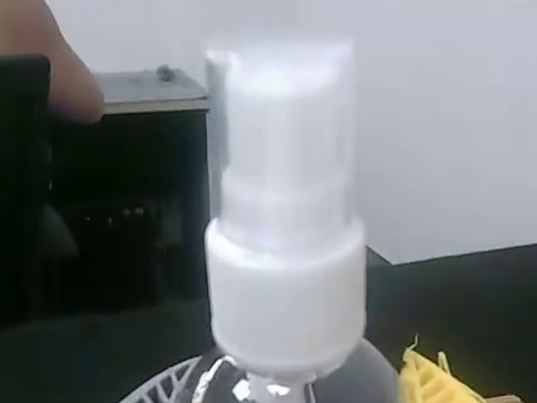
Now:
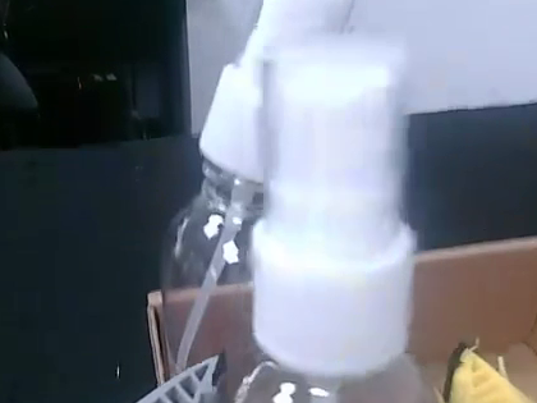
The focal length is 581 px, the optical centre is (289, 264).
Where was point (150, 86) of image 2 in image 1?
[174, 221]
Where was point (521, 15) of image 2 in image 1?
[505, 157]
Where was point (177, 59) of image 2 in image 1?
[199, 196]
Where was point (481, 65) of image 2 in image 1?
[475, 199]
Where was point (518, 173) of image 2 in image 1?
[502, 314]
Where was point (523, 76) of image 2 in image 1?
[513, 208]
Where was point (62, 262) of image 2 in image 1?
out of view
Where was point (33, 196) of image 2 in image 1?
[92, 356]
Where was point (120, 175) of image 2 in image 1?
[162, 333]
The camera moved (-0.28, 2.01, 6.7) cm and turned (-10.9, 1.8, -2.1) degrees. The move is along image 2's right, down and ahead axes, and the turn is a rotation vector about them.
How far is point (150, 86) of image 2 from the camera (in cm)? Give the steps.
In image 1: (174, 221)
Lens distortion: small
With the camera's turn undone = (174, 221) rotated by (10.9, -1.8, 2.1) degrees = (154, 101)
Shift in y = 101 - 86 = 15 px
Pixels from centre = 101 - 264 = -163 px
Depth = (focal length * move down - pixels from centre * move ahead) / shift = (581 * 2.01 - (-163) * 6.7) / 15 = (1167.81 - (-1092.1)) / 15 = 2259.91 / 15 = 150.7 cm
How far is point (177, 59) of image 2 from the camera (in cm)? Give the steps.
In image 1: (199, 196)
Lens distortion: small
With the camera's turn undone = (199, 196) rotated by (10.9, -1.8, 2.1) degrees = (181, 75)
Shift in y = 75 - 59 = 16 px
Pixels from centre = 75 - 264 = -189 px
Depth = (focal length * move down - pixels from centre * move ahead) / shift = (581 * 2.01 - (-189) * 6.7) / 16 = (1167.81 - (-1266.3)) / 16 = 2434.11 / 16 = 152.1 cm
